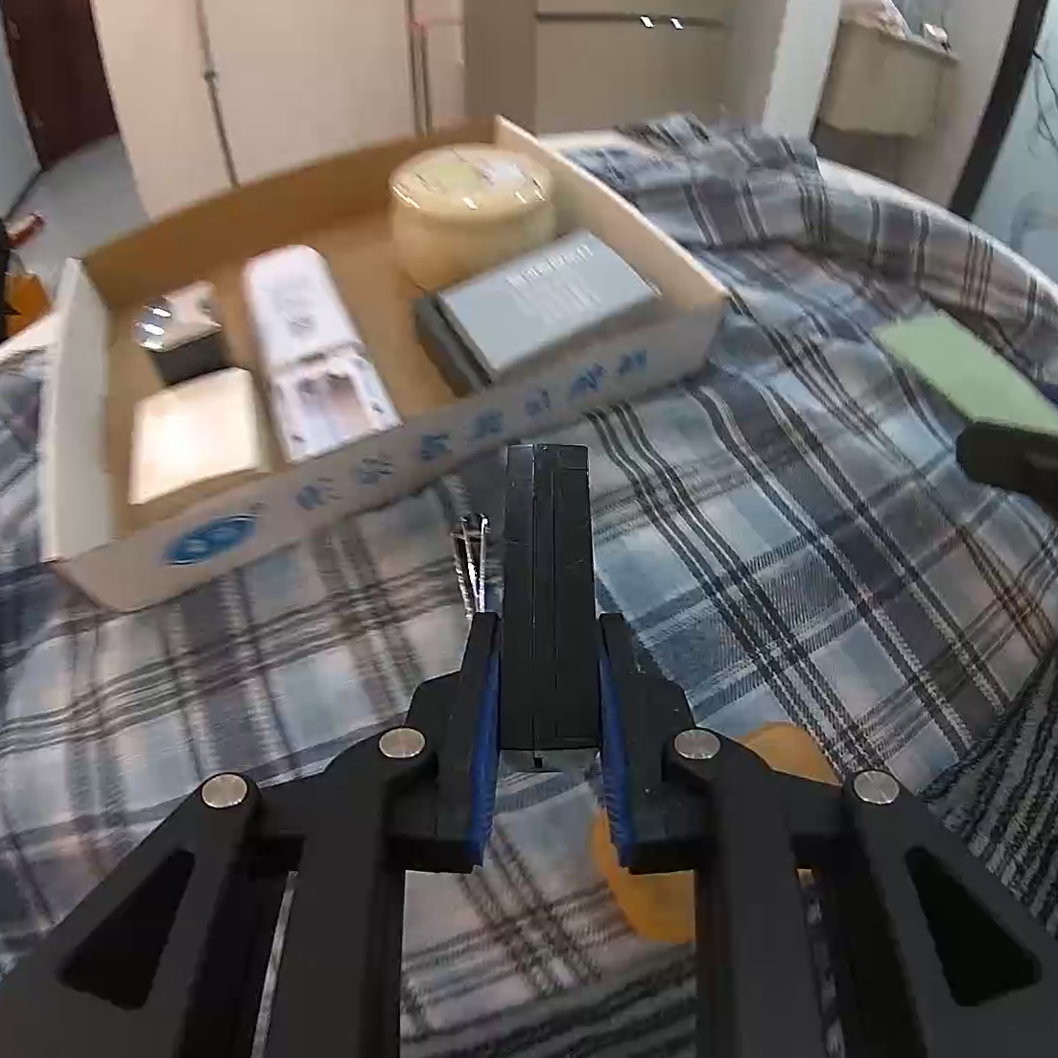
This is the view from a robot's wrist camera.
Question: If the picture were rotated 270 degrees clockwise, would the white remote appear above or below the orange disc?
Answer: below

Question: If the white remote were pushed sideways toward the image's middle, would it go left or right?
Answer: right

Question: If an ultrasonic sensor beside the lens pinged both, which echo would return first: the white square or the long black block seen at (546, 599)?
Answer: the long black block

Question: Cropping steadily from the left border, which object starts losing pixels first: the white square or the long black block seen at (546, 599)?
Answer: the white square

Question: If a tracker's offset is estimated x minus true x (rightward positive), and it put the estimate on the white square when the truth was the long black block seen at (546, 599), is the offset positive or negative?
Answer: negative

